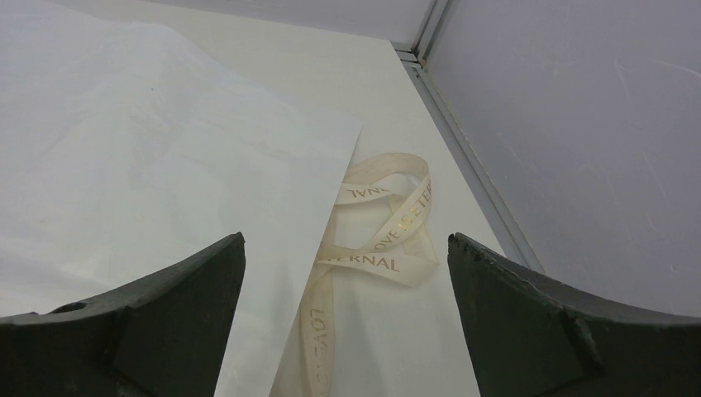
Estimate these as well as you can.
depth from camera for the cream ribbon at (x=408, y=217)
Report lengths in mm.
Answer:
Depth: 295 millimeters.
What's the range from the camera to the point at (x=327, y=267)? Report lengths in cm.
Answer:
Around 25.7 centimeters.
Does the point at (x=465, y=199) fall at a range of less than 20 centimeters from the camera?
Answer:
Nope.
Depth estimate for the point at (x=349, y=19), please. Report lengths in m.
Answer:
Somewhere near 0.518 meters.
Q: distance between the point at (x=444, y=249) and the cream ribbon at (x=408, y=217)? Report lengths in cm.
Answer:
Best guess: 4.0 centimeters.
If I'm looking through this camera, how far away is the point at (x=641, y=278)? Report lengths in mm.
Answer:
About 284 millimeters from the camera.
